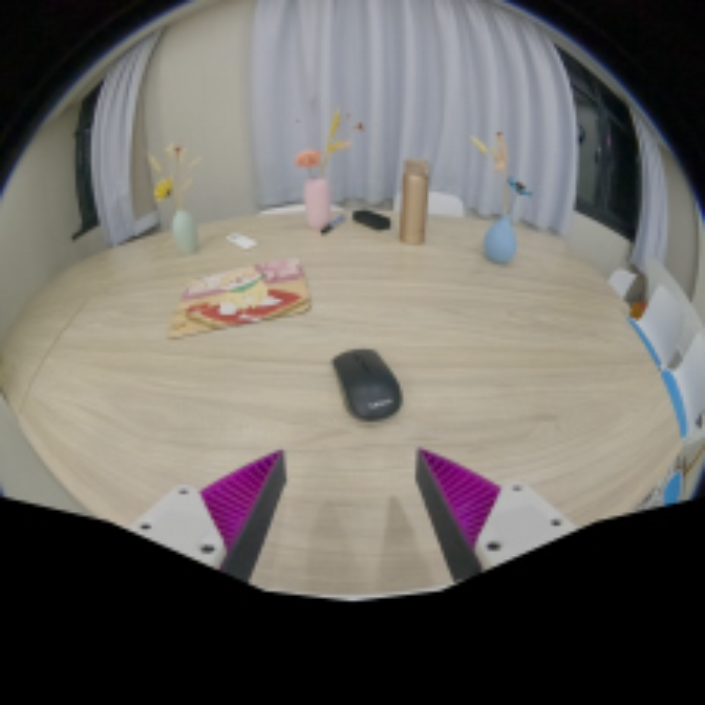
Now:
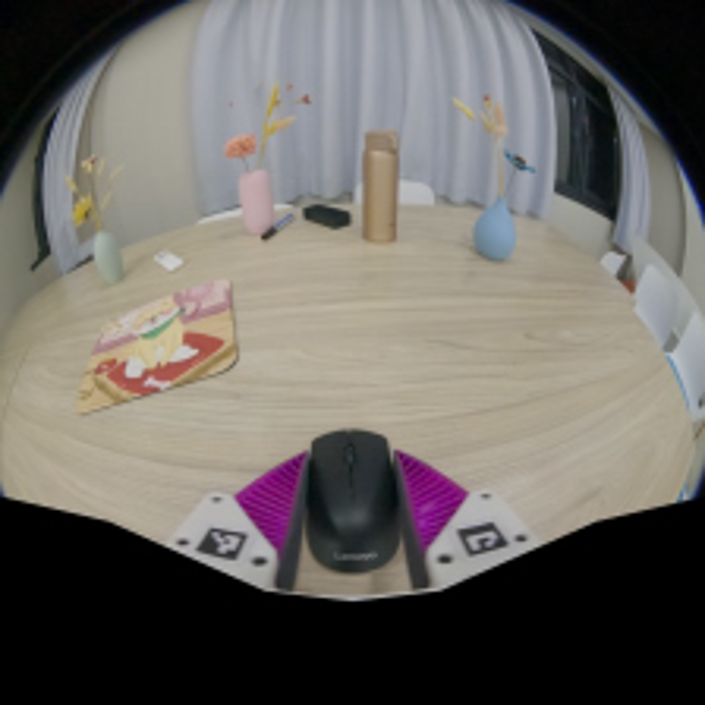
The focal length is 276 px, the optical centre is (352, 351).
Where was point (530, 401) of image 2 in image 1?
[501, 350]
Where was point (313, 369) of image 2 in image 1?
[361, 315]
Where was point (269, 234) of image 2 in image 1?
[326, 230]
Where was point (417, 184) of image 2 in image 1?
[449, 196]
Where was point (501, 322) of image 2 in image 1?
[491, 304]
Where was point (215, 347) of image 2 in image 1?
[294, 299]
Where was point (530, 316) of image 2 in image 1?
[516, 303]
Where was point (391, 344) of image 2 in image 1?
[412, 307]
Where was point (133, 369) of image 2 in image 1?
[227, 309]
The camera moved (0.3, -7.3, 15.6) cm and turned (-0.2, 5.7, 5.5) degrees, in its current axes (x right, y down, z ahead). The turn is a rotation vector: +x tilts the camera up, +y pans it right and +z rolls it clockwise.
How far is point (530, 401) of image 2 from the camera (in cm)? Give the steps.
Same point in image 1: (501, 350)
Lens distortion: too large to triangulate
Estimated depth ≈ 23.4 cm
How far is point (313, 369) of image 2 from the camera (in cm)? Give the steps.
Same point in image 1: (361, 315)
Lens distortion: small
Corrected for the turn = (361, 315) rotated by (0.2, -5.7, -5.5) degrees = (330, 315)
Disparity in y = 315 − 369 = -54 px
Pixels from centre = 315 − 351 = -36 px
Depth = (focal length × move down − pixels from centre × move ahead) / disparity = (276 × (-7.3) − (-36) × 15.6) / (-54) = (-2014.8 − (-561.6)) / (-54) = -1453.2 / (-54) = 26.9 cm
